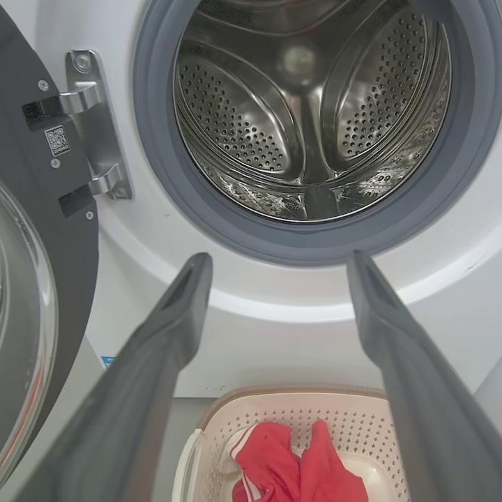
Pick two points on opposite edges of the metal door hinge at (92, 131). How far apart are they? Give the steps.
Physical span ≈ 12.8 cm
Edges: (72, 51), (108, 195)
Apparent span = √((108 - 72)² + (195 - 51)²) = 148 px
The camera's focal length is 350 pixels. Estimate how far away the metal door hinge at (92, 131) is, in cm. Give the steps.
Distance from the camera = focal length × physical span / apparent span = 350 × 12.8 / 148 = 30.3 cm
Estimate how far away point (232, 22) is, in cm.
60.2
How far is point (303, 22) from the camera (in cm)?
61.0
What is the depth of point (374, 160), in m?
0.763
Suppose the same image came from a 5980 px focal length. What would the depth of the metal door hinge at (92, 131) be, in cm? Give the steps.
Distance from the camera = focal length × physical span / apparent span = 5980 × 12.8 / 148 = 517.2 cm
